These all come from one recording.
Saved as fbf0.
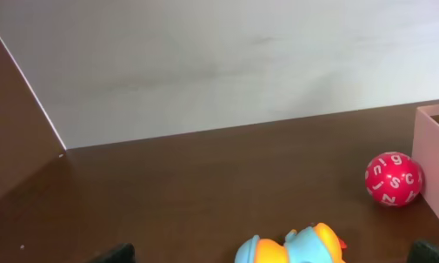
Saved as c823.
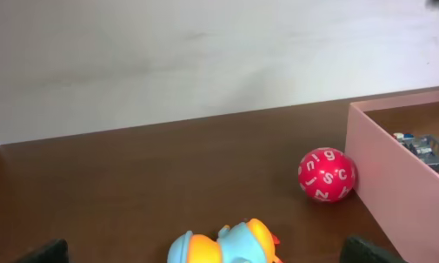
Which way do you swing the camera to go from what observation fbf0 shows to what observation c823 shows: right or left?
right

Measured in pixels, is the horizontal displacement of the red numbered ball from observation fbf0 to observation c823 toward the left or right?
left

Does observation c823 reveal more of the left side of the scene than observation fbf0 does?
no

